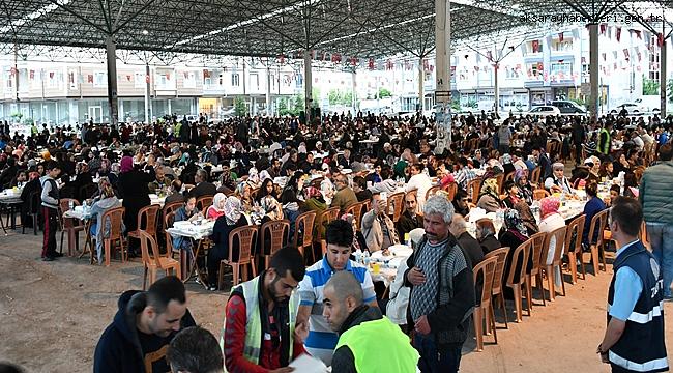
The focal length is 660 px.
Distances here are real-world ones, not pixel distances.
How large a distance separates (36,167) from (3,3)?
1393cm

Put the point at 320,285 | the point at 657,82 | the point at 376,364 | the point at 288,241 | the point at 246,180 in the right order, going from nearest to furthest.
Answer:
the point at 376,364
the point at 320,285
the point at 288,241
the point at 246,180
the point at 657,82

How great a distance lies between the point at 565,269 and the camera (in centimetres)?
838

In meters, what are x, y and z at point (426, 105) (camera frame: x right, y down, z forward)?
(7.59, -6.89, 55.88)

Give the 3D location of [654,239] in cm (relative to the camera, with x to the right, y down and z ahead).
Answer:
(316, 53, 654)

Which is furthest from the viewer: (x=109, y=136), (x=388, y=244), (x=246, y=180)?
(x=109, y=136)

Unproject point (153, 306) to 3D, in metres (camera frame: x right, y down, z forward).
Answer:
(-0.79, 0.52, 2.84)

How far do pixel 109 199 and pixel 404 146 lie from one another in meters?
10.7

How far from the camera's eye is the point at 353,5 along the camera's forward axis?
3092cm

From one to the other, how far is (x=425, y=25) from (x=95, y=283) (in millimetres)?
31731

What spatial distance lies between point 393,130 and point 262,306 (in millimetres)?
22787

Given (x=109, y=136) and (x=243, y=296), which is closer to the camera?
(x=243, y=296)

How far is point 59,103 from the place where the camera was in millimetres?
48312

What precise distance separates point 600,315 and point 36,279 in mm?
6863

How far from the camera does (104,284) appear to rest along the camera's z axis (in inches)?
325

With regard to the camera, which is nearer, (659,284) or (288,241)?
(659,284)

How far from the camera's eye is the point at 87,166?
1300 cm

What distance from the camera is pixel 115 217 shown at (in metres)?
9.10

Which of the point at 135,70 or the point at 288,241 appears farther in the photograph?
the point at 135,70

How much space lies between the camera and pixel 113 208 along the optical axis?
9016 millimetres

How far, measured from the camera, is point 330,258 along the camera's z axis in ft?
12.2

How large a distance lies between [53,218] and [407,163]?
6.44 metres

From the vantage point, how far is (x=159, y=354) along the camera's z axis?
9.75 feet
